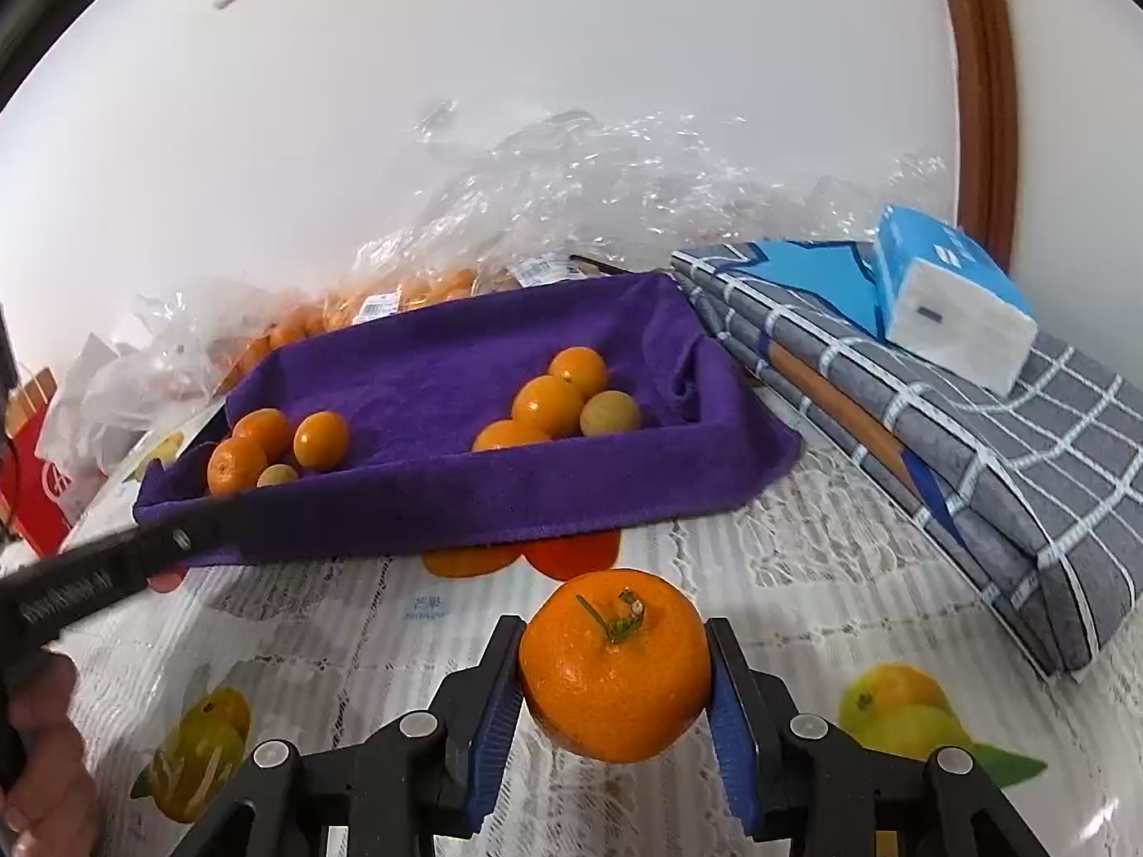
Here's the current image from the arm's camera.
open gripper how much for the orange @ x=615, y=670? I'd put it at 37 millimetres.
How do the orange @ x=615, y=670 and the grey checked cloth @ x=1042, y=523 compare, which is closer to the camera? I'd say the orange.
